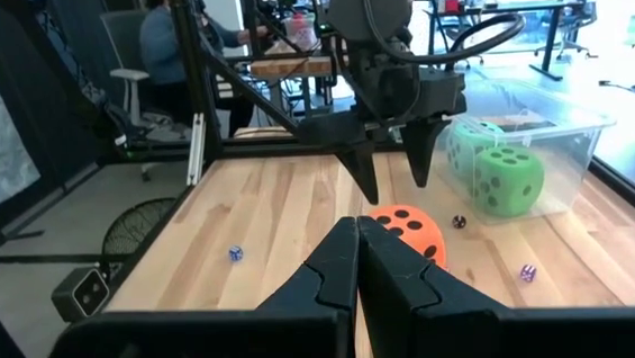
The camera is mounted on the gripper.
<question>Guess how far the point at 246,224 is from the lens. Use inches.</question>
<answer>The camera is 23.0 inches from the point at 246,224.</answer>
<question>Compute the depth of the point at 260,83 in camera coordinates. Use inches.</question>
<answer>69.9 inches or so.</answer>
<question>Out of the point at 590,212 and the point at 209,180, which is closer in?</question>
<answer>Going with the point at 590,212.</answer>
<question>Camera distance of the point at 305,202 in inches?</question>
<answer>Roughly 24.7 inches from the viewpoint.</answer>
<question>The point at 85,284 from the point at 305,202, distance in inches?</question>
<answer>12.9 inches or so.</answer>
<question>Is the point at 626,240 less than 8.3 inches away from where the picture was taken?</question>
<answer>no</answer>
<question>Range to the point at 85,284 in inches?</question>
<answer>Estimated at 16.7 inches.</answer>
